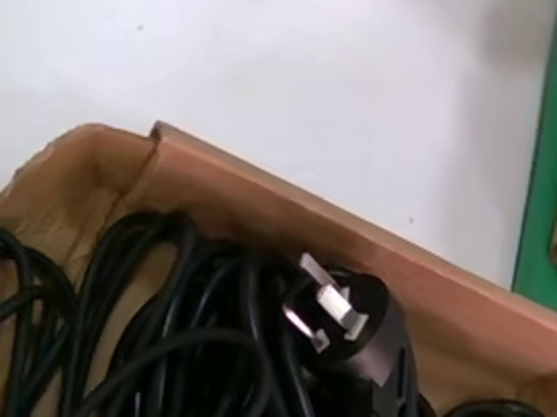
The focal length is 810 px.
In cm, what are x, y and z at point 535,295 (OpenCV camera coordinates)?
(11.2, 3.8, 33.9)

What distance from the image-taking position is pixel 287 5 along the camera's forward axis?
376 millimetres

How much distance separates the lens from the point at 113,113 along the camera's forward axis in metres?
0.312

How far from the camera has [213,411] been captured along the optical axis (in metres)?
0.235

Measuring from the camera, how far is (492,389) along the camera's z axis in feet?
1.000

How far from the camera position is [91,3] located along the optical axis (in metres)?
0.331

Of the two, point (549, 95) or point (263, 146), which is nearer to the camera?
point (263, 146)

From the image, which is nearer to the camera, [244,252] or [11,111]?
[244,252]

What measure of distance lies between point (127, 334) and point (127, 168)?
54mm

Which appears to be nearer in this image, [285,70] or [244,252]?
[244,252]

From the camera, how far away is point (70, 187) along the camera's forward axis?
26.9cm

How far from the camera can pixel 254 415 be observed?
0.223m

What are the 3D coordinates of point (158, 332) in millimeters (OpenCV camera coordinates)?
(-36, 38, 244)

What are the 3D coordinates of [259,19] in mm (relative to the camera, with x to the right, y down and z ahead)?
(-8, -82, 364)

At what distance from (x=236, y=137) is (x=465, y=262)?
0.113m

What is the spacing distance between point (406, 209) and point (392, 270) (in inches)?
3.24

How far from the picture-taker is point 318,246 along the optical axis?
0.889ft

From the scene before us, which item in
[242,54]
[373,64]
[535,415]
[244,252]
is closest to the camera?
[244,252]

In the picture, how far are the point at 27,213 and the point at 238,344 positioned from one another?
3.12 inches

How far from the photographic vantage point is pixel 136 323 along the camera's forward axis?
26.2 cm

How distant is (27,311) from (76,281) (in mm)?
25

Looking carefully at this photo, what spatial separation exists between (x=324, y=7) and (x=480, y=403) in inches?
7.81

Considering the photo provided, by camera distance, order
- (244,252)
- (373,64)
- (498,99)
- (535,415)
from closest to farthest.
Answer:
(244,252)
(535,415)
(373,64)
(498,99)
